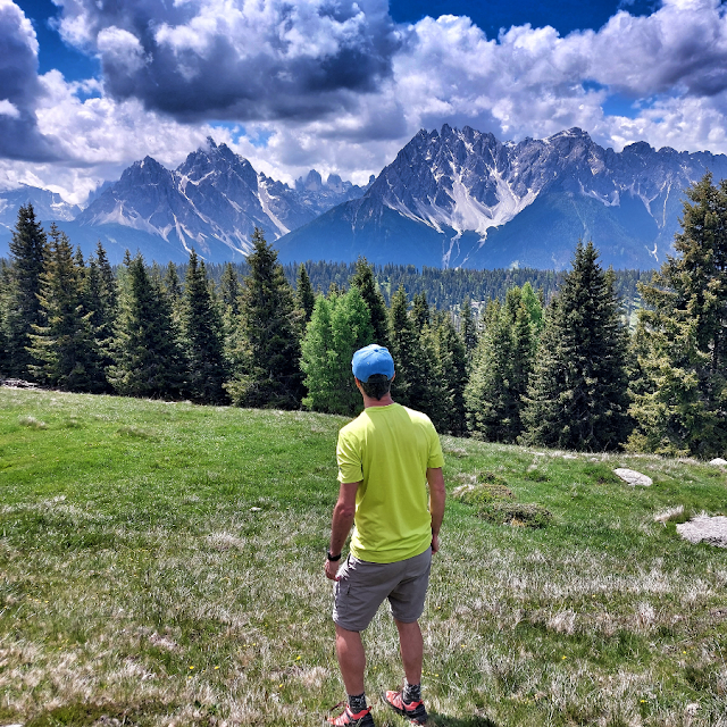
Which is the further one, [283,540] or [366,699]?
[283,540]

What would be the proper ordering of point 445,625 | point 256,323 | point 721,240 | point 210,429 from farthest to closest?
1. point 256,323
2. point 721,240
3. point 210,429
4. point 445,625

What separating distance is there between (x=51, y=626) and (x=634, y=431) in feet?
111

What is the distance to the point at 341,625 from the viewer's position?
12.6 feet

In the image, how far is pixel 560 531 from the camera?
12.1m

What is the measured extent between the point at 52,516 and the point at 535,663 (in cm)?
999

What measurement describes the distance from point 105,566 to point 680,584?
10277 mm

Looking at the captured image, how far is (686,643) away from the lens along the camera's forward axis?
530 cm

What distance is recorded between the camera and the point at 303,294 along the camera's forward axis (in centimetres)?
5394

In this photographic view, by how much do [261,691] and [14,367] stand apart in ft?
188

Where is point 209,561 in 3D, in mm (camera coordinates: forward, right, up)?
(8164, -3003, -3867)

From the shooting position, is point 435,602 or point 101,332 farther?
point 101,332

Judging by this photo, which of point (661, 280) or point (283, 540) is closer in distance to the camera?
point (283, 540)

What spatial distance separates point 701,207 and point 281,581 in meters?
30.5

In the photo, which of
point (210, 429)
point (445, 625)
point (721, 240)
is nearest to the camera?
point (445, 625)

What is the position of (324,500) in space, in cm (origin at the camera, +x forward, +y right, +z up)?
(1344, -126, -440)

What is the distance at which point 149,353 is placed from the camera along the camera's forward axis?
135 ft

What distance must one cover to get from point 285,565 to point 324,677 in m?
3.81

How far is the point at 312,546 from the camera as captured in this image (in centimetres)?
958

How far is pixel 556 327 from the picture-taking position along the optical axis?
3591 cm

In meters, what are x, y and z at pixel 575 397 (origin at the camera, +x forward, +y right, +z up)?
(34.31, 17.37, -2.75)

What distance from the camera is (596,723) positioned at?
3.88m

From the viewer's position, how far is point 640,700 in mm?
4184
